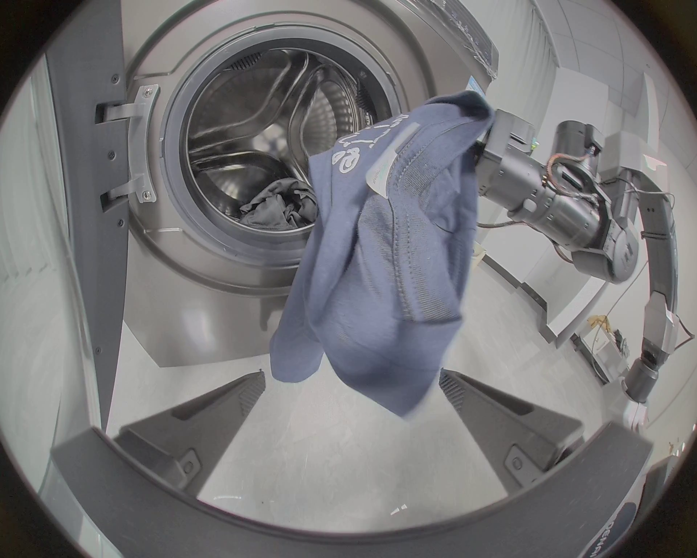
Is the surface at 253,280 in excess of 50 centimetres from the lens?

No.

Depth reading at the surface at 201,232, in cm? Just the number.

20.0

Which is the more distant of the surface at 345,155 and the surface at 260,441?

surface at 260,441

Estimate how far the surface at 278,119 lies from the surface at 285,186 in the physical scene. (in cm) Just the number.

19.6

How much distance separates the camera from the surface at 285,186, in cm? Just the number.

34.0

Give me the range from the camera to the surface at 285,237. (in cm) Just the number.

32.5

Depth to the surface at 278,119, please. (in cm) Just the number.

34.5

